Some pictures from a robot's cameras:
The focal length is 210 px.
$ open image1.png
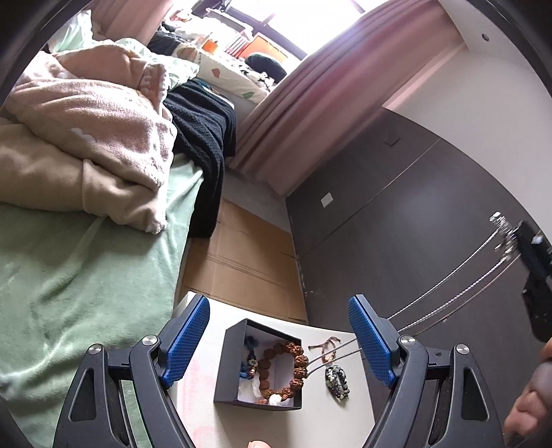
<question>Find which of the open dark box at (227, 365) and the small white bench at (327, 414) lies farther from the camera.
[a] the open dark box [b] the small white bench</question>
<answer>b</answer>
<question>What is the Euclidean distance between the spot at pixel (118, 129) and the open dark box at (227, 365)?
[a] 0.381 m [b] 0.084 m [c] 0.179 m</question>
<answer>a</answer>
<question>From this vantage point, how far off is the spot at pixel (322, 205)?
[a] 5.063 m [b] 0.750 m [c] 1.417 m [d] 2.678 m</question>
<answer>c</answer>
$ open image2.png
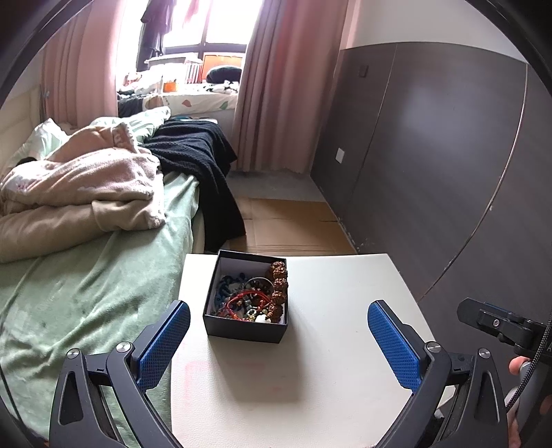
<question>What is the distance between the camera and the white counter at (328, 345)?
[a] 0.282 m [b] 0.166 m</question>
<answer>a</answer>
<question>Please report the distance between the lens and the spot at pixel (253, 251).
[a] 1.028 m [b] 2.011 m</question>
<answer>a</answer>
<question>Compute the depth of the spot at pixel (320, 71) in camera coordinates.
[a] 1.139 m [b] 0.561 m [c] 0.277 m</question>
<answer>a</answer>
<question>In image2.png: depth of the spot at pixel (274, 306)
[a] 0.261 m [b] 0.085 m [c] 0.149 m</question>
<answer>a</answer>
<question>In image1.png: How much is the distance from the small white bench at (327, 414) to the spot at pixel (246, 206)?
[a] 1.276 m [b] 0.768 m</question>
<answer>a</answer>
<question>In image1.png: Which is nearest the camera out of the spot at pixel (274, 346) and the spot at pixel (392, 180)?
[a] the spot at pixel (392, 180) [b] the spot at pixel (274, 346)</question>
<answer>b</answer>
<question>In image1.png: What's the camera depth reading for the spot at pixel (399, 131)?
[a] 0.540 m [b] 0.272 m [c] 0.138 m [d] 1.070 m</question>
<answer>d</answer>
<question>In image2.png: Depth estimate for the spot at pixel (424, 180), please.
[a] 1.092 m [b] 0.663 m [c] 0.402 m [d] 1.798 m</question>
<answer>b</answer>
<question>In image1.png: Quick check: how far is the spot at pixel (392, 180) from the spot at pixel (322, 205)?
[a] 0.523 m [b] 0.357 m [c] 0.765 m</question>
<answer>a</answer>
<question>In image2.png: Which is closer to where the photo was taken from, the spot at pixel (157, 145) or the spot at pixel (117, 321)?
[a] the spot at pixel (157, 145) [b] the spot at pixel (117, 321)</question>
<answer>b</answer>
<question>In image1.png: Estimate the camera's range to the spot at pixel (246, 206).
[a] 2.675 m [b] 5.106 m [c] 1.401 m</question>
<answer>c</answer>
